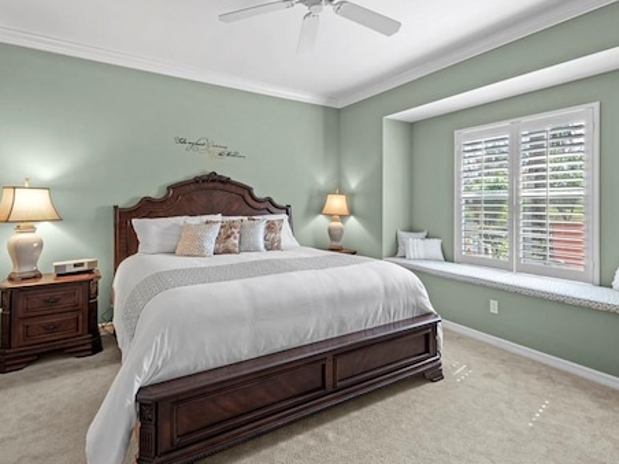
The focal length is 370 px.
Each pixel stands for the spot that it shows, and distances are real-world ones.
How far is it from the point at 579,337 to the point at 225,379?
2.69 metres

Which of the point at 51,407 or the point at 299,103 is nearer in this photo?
the point at 51,407

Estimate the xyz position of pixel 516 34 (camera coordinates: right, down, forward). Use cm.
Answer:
(174, -166, 306)

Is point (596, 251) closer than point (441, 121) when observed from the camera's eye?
Yes

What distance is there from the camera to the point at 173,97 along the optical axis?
13.0 feet

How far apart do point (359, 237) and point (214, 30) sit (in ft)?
9.93

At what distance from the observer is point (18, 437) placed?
2038mm

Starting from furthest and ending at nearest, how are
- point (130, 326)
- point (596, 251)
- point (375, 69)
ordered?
point (375, 69) → point (596, 251) → point (130, 326)

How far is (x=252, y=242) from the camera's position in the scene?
374cm

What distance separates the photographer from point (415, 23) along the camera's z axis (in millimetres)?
3034

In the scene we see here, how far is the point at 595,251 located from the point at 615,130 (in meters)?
1.02

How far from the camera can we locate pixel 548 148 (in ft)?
11.4

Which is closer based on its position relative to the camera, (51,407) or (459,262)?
(51,407)

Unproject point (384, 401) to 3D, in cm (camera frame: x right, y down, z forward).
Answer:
(49, 110, 246)

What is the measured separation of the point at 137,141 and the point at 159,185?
495mm

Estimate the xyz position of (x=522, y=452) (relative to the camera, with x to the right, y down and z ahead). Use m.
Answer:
(1.11, 1.14, 1.97)

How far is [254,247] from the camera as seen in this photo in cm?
374

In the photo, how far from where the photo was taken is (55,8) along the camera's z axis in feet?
9.17

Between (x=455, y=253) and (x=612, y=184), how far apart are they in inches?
66.8

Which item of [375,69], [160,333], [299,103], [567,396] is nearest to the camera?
[160,333]

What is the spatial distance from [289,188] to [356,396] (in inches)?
119

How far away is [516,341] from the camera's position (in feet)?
10.8

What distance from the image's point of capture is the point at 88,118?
139 inches
